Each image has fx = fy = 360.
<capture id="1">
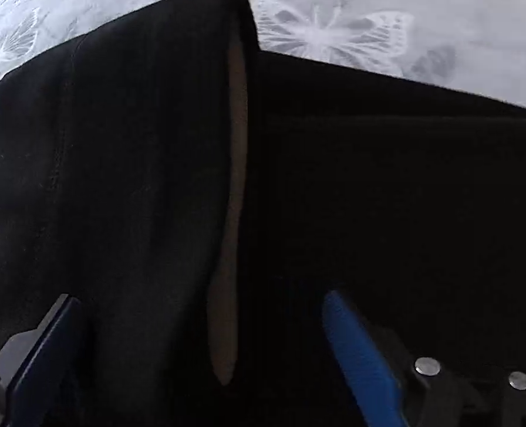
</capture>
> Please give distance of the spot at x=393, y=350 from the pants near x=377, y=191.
74 millimeters
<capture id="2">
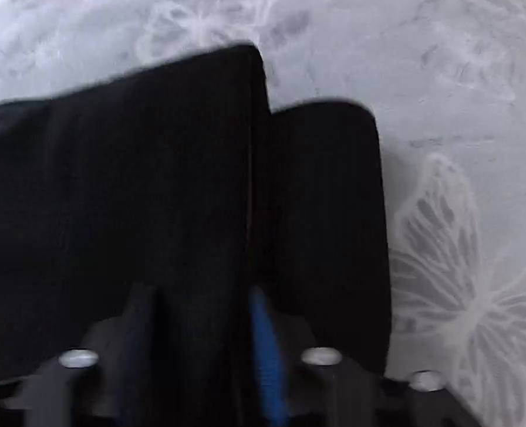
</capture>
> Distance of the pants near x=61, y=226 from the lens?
144 millimeters
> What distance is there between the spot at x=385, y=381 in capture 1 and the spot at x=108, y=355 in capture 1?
79 millimeters
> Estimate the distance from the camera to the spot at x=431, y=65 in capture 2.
192 millimeters
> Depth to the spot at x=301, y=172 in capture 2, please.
139 millimeters
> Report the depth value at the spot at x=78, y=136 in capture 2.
161 millimeters
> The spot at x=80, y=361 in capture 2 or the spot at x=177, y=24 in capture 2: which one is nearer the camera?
The spot at x=80, y=361 in capture 2
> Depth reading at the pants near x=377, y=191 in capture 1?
141 millimeters
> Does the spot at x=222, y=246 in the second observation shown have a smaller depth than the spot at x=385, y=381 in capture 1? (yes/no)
No
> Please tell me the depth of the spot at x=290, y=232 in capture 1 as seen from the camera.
142 millimeters
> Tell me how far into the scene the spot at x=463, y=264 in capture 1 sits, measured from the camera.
125 millimeters
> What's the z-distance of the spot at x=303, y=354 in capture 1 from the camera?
124 millimeters
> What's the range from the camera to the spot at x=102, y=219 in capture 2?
143 millimeters
